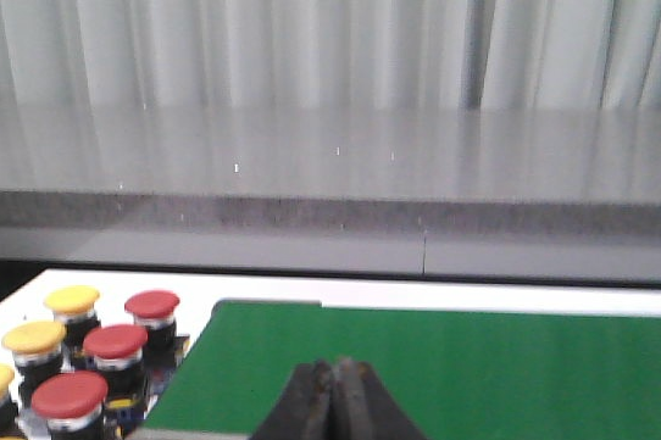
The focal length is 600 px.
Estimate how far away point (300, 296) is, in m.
0.593
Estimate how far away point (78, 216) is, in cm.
63.9
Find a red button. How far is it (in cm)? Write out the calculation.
Position in the image: (73, 395)
Opposite edges: (33, 395), (105, 395)
Size in the image = 105 - 33 = 72 px
Actual size ≈ 3.7 cm
Depth = focal length · actual size / size in the image = 600 · 3.7 / 72 = 30.8 cm
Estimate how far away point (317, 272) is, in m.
0.636
